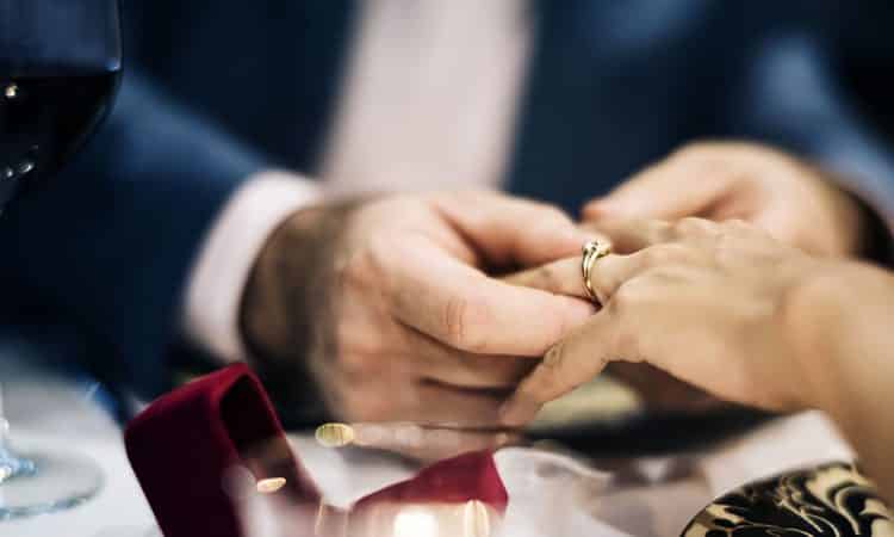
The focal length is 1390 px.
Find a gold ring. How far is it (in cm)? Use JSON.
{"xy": [589, 260], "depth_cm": 45.3}
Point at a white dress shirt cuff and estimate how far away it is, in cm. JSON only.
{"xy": [237, 257], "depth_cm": 59.6}
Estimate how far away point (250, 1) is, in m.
0.65
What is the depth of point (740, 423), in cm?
55.4
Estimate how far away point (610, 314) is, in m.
0.43
